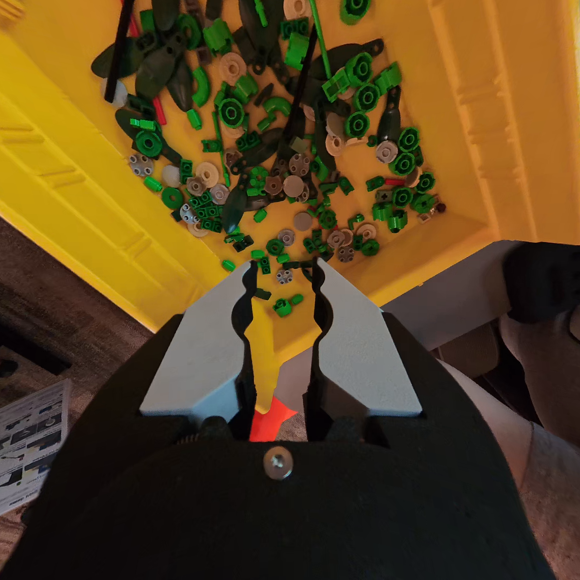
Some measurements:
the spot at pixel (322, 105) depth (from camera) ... 16.7 centimetres
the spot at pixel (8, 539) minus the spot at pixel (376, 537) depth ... 187.2 centimetres
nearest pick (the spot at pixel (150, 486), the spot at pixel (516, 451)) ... The spot at pixel (150, 486)
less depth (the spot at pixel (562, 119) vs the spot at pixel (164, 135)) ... The spot at pixel (562, 119)
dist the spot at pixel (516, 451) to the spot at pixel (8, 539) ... 334.4 centimetres
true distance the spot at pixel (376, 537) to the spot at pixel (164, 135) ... 22.3 centimetres
